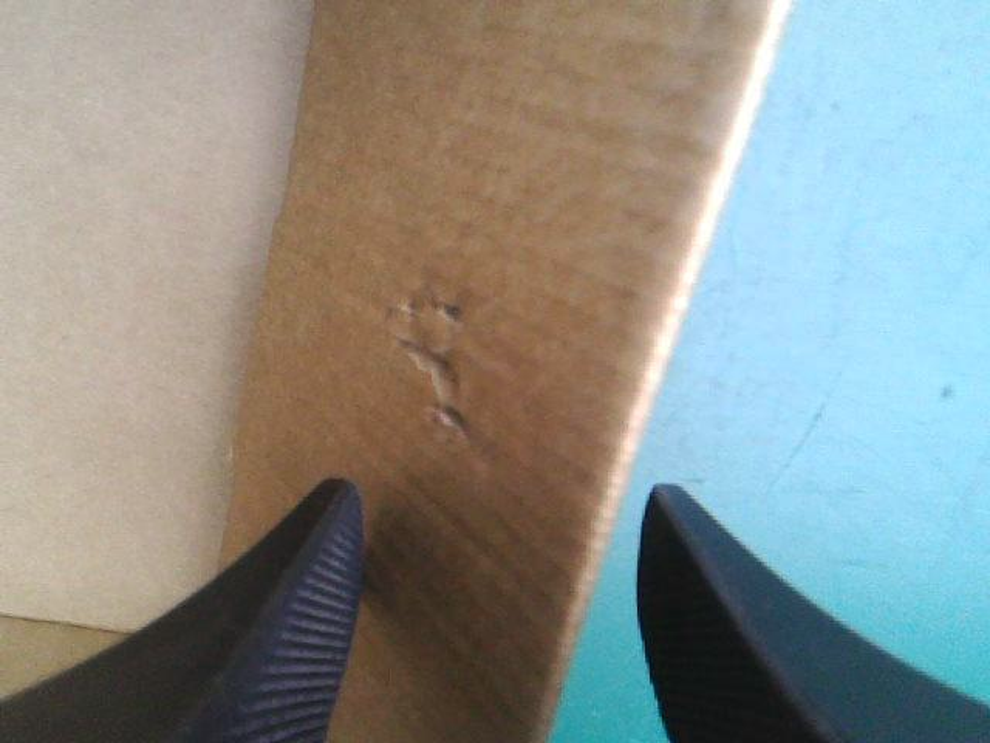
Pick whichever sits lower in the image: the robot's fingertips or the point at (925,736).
In the image, the point at (925,736) appears lower than the robot's fingertips.

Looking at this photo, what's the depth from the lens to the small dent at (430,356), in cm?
It's 11.6 cm away.

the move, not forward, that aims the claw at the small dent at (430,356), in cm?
Shift it 1.1 cm left and 2.9 cm up.

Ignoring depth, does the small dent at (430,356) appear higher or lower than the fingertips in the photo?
The small dent at (430,356) is higher in the photo.

